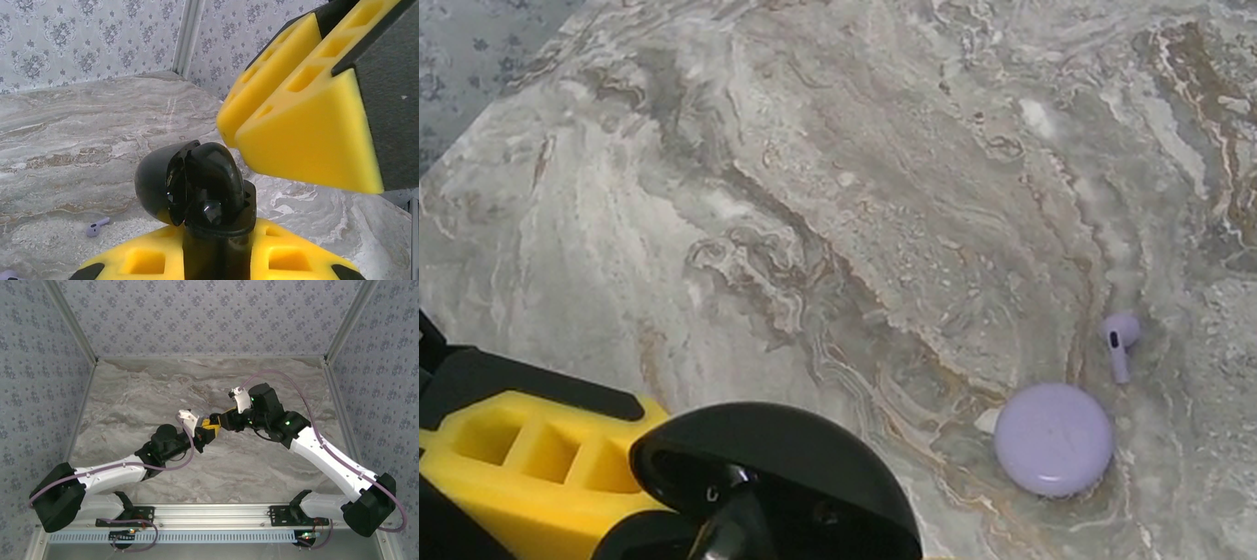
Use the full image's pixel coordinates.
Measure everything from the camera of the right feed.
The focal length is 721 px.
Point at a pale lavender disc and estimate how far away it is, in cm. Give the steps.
Pixel: (1054, 437)
Endpoints: (992, 441), (1112, 441)
Size in pixels = 1112 - 992 = 120 px
True size: about 4.9 cm
Depth = focal length * true size / size in pixels = 721 * 4.9 / 120 = 29.4 cm
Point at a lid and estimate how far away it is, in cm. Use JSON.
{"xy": [778, 473], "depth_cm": 10.2}
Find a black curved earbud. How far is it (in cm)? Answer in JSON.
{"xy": [729, 549], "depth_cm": 9.9}
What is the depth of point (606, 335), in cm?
45.2
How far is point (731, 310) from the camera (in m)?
0.423
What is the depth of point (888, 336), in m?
0.378
